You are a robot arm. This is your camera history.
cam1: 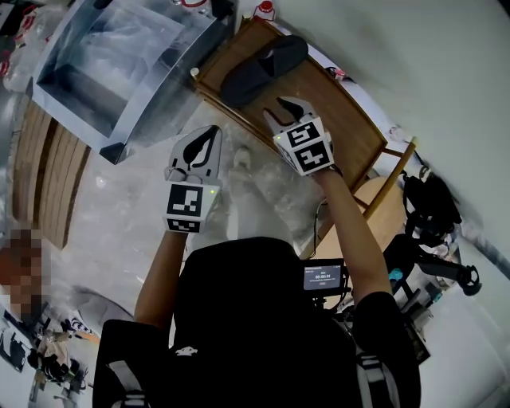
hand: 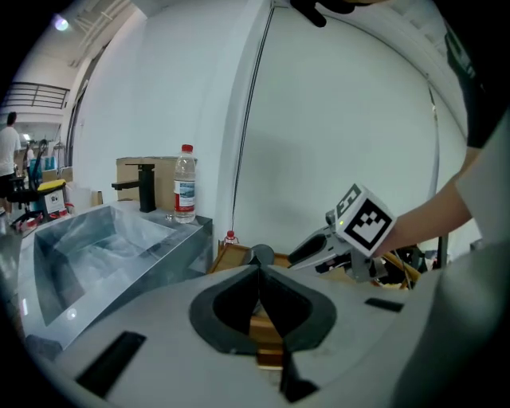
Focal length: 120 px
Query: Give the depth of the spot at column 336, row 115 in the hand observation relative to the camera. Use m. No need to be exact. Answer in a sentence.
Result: I'd say 0.46 metres.
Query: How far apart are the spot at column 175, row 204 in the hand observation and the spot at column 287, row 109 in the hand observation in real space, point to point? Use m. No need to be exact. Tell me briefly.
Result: ~0.62 metres
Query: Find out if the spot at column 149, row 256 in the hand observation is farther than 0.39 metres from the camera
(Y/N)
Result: N.
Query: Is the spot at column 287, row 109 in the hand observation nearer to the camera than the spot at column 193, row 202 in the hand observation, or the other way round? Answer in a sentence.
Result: The spot at column 193, row 202 in the hand observation is the nearer one.
